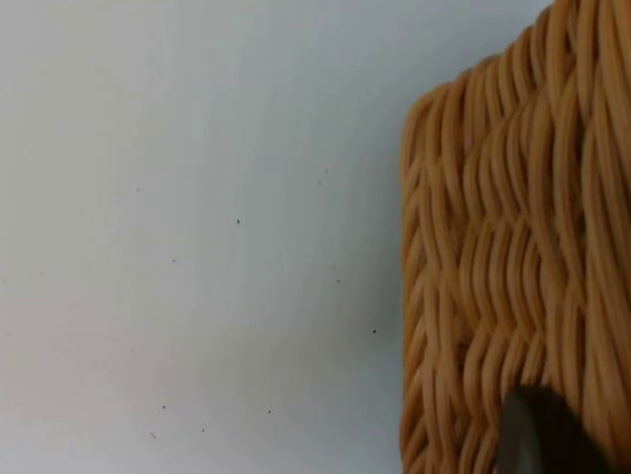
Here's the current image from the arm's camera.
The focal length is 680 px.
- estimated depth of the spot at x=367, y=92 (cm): 28.3
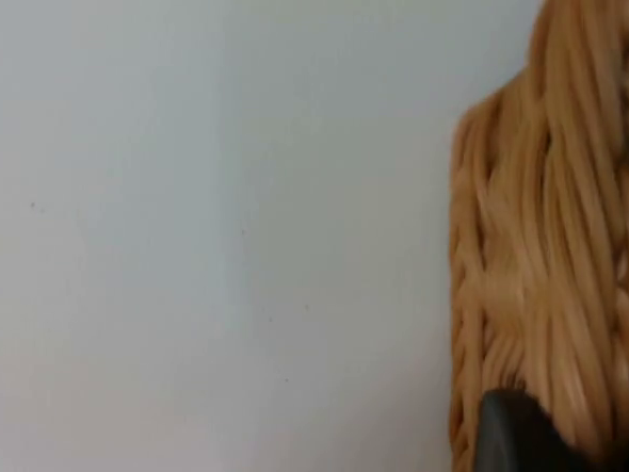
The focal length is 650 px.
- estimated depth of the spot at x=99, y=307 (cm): 13.6
